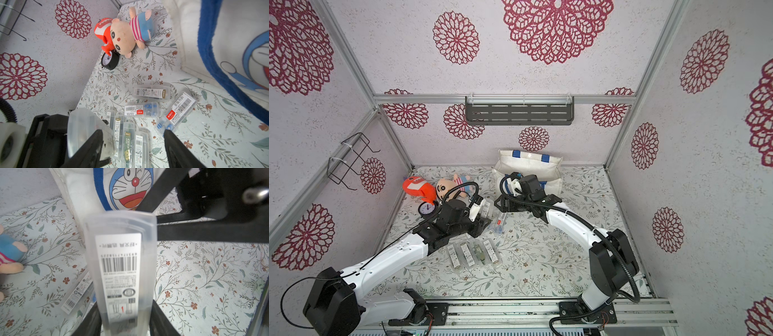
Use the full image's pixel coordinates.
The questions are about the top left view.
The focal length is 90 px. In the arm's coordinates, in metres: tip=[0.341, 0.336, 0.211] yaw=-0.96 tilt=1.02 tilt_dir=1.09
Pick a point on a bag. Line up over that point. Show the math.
Bag: at (240, 29)
Spot straight below the gripper: (180, 129)
Error right in the picture ~ 0.108 m
Error up in the picture ~ 0.094 m
Picture right, in the arm's axes = (cos(yaw), sin(yaw)) = (cos(-0.96), sin(-0.96)) = (0.574, -0.819)
Picture up, in the arm's axes = (-sin(yaw), cos(yaw)) = (0.819, 0.574)
Move = error right * picture right + error up * picture up = 0.108 * (0.574, -0.819) + 0.094 * (0.819, 0.574) = (0.139, -0.034) m
Goal = tip + move = (0.341, 0.336) + (0.139, -0.034) = (0.480, 0.302) m
Length of the move = sqrt(0.139**2 + (-0.034)**2) = 0.143 m
Lined up already (within 0.02 m)? 0.143 >= 0.02, so no
